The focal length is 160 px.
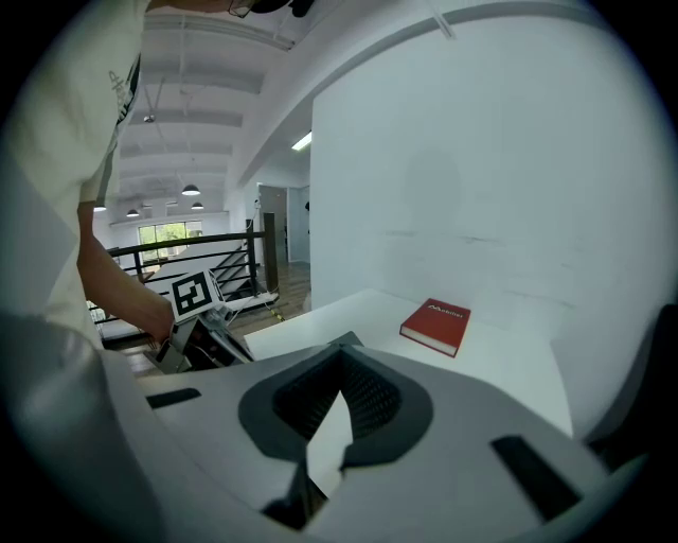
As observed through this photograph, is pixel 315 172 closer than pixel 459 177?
No

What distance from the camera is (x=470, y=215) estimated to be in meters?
0.433

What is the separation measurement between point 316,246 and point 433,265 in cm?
77.9

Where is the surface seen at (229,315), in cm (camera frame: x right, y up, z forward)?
(-19.2, -7.9, 23.7)

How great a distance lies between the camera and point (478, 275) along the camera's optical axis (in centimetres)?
44.5

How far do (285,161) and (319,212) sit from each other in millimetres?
4058

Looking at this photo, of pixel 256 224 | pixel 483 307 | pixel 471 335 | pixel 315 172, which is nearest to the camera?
pixel 471 335

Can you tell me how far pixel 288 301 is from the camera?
2.310 metres

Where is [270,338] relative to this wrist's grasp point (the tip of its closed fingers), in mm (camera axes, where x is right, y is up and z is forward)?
(-194, -145, 308)

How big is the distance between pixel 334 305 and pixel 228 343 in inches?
17.60

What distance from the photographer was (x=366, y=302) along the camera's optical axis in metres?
0.650

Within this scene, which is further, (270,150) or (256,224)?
(256,224)

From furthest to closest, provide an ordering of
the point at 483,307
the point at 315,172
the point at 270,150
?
the point at 270,150, the point at 315,172, the point at 483,307

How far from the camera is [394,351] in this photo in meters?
0.376

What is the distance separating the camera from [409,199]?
585 millimetres

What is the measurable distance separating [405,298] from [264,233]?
192.3 centimetres

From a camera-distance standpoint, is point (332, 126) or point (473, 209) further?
point (332, 126)

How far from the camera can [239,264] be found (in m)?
2.285

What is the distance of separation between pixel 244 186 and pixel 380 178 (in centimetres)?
381.3

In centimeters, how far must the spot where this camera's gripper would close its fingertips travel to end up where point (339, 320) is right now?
43.1

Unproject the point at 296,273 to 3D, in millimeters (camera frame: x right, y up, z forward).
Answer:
(-1091, -90, 3785)

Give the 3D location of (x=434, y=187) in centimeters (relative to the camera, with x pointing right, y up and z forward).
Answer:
(34.2, 30.1, 50.1)

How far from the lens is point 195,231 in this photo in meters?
4.344

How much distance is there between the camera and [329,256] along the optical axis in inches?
39.89

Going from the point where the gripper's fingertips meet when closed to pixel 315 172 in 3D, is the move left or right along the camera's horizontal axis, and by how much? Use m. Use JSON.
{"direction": "left", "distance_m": 0.172}

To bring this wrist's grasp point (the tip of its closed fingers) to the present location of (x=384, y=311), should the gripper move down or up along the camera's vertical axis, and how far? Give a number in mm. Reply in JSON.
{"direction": "down", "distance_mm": 104}

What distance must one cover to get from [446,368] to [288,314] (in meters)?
1.930
